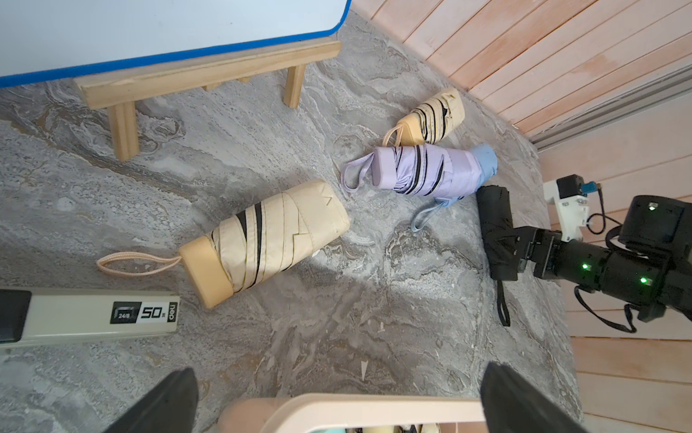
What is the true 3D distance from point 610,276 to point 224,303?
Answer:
44.2 centimeters
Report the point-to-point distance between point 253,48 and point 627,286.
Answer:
46.6 centimeters
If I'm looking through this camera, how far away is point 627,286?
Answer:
36.3 centimeters
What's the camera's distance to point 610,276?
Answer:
37.9 centimeters
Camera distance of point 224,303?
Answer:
27.1 centimeters
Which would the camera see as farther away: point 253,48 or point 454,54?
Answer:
point 454,54
